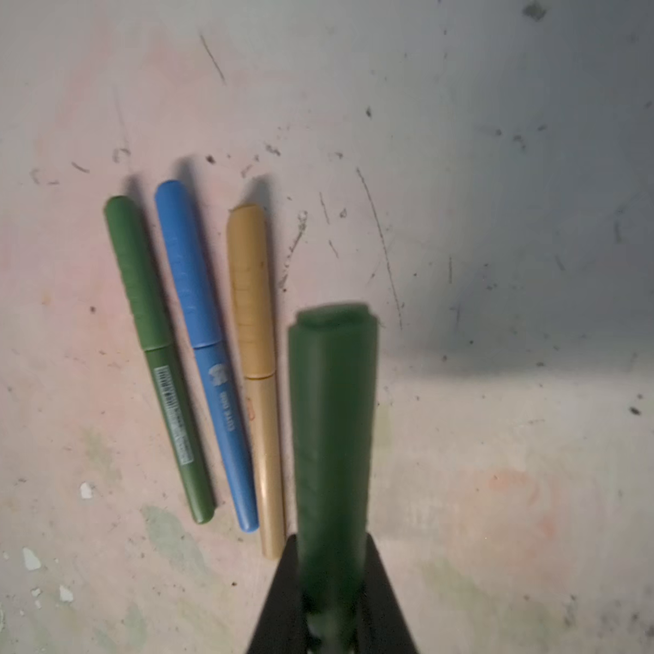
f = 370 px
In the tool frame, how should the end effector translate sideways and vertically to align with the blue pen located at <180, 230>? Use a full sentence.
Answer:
The alignment correction needed for the blue pen located at <180, 230> in the gripper's frame is 55 mm left and 60 mm up.
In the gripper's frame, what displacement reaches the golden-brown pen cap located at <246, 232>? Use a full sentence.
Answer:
The hand-frame displacement from the fingertips to the golden-brown pen cap located at <246, 232> is 28 mm left, 61 mm up and 68 mm forward.
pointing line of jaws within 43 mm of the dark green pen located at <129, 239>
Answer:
no
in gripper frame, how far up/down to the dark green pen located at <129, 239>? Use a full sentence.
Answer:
The gripper's vertical error to the dark green pen located at <129, 239>, expressed in its own frame, is 55 mm up.
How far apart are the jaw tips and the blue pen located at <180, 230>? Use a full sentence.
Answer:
Measured from the fingertips, the blue pen located at <180, 230> is 114 mm away.
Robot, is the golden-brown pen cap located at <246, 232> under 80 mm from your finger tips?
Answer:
no
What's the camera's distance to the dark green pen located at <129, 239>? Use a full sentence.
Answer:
The range from the camera to the dark green pen located at <129, 239> is 151 mm.
